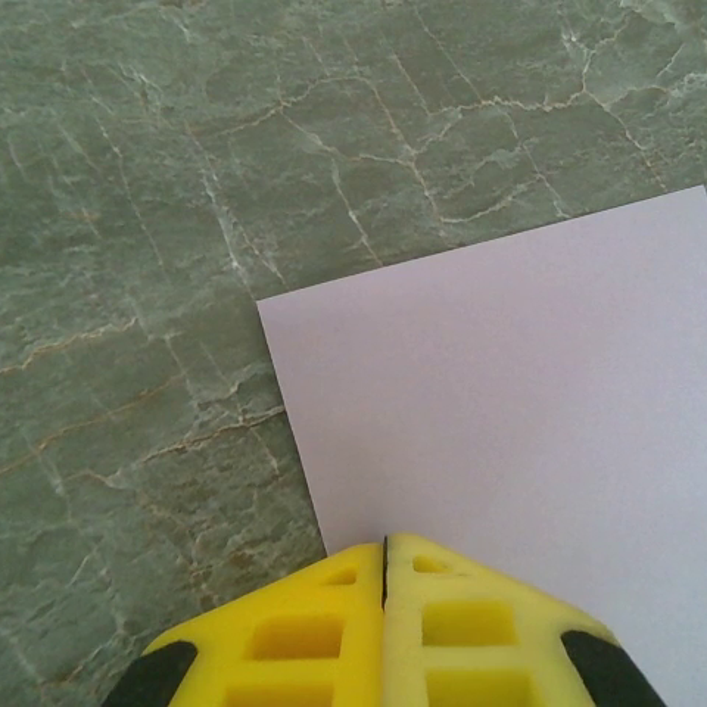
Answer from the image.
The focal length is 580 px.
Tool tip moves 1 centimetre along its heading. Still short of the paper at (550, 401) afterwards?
yes
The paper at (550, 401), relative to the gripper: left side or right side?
right
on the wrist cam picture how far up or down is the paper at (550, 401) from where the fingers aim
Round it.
Looks like 2 centimetres up.
